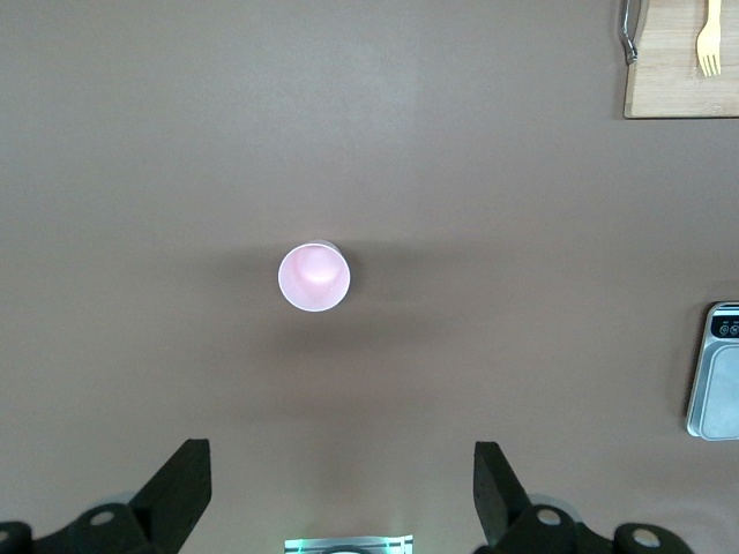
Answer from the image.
Q: distance from camera to the spot at (434, 215) in inches? Roughly is fine. Leave out the unit.
A: 22
Q: Which one is more distant from the lens: the spot at (114, 20) or the spot at (188, 397)?
A: spot at (188, 397)
Q: What's the depth to the spot at (592, 85) in inches? Roughly is fine. Leave out the unit.
A: 20
